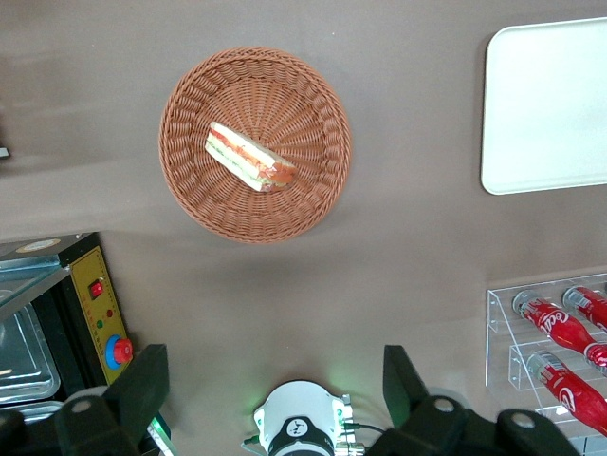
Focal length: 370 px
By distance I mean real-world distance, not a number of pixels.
Input: What is the Euclidean distance between the spot at pixel (504,356) and the spot at pixel (579,310)?
Output: 17 cm
Input: Distance, the spot at pixel (48,358) to the spot at pixel (92,83)?
Output: 43 cm
Input: Give the depth of the spot at pixel (204,213) relative to the camera.
Output: 60 cm
Input: Give me the depth of the spot at pixel (402,237).
Output: 67 cm
Input: Give the 3D distance separating the spot at pixel (411,195) and the spot at pixel (402,237).
Output: 8 cm
Input: The spot at pixel (92,83) — depth?
Output: 57 cm
Input: distance camera the spot at pixel (579,310)
Output: 67 cm
